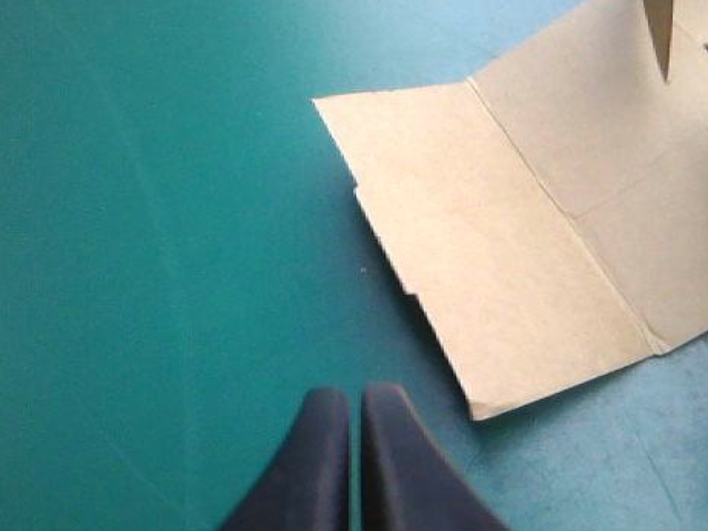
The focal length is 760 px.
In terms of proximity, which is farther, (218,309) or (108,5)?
(108,5)

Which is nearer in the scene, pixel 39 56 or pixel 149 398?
pixel 149 398

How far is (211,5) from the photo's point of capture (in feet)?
1.613

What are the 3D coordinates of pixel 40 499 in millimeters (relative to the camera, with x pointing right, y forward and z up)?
(-159, 390, -119)

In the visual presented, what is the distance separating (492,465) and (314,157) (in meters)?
0.194

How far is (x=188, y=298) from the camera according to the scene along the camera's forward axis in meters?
0.414

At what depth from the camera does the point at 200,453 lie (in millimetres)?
380

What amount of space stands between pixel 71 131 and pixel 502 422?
31.8cm

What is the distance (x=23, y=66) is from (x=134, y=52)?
3.16 inches

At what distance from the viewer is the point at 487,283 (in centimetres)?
37.1

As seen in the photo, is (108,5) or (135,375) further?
(108,5)

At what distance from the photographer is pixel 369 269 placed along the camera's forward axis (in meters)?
0.397

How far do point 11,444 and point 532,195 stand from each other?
302 millimetres

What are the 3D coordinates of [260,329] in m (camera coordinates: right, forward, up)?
(-0.049, 0.398, -0.033)

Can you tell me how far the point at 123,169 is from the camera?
45.7 cm

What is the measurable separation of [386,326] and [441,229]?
0.056m

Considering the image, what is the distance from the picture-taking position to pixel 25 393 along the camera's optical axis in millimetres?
415

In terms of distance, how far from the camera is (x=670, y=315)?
0.355 meters

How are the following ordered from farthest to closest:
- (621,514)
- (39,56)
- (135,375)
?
(39,56) > (135,375) > (621,514)

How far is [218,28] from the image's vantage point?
48.2 centimetres

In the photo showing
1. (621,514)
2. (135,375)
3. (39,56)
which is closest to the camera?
(621,514)

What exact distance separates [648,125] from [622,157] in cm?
2.3

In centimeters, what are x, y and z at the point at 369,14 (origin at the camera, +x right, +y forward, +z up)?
(0.9, 46.0, 15.4)
